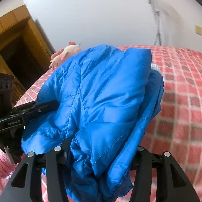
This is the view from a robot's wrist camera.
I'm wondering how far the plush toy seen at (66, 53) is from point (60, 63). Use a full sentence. The real-world distance between point (60, 63) and the plush toy seen at (66, 53) is approximately 4.3 inches.
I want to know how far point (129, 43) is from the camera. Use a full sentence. Along the camera's viewing axis, point (129, 43) is 36.4 inches out.
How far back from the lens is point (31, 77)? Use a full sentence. In camera coordinates, point (31, 77) has a depth of 84.6 inches.
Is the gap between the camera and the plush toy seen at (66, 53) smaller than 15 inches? No.
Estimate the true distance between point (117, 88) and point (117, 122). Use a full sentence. The 3D distance between point (117, 88) and point (117, 122) comes to 1.2 inches.
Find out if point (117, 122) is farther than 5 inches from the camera No.
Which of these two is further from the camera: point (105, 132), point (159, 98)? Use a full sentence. Depth comparison of point (105, 132) and point (159, 98): the farther is point (159, 98).
